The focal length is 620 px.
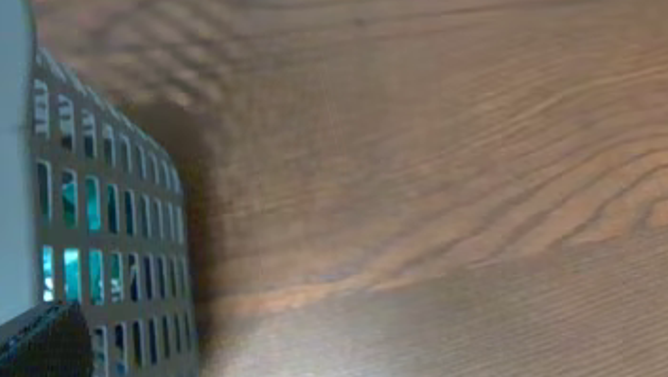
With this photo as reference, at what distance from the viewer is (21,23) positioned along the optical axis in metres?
0.238

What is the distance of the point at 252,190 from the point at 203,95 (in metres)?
0.090

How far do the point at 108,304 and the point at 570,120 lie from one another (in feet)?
1.140

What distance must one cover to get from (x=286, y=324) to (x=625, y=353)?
0.256 m

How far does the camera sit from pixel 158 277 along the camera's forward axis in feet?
1.322

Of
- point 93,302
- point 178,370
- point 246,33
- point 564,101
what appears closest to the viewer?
point 93,302

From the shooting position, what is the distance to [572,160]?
18.33 inches

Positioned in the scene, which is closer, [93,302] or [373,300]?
[93,302]

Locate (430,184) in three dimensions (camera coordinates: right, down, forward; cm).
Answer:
(7.7, -0.3, 48.3)

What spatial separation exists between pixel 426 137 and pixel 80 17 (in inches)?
12.35

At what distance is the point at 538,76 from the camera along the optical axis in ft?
1.570

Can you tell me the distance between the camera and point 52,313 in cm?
9.7

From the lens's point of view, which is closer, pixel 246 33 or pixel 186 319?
pixel 186 319

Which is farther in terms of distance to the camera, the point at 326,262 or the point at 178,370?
the point at 326,262

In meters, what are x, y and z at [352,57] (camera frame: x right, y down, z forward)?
(0.017, -0.108, 0.507)

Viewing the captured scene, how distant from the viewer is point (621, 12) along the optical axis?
473mm

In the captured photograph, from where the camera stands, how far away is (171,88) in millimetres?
530

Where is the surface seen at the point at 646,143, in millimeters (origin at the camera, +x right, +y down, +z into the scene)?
(249, -35, 457)

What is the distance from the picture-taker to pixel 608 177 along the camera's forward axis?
0.459 m

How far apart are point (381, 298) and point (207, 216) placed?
0.498 ft

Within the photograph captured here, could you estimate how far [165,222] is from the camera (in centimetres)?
43.4

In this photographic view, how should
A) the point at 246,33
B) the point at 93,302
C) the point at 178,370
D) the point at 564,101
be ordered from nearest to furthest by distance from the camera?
the point at 93,302 → the point at 178,370 → the point at 564,101 → the point at 246,33

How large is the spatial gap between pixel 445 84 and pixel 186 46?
22.0 centimetres
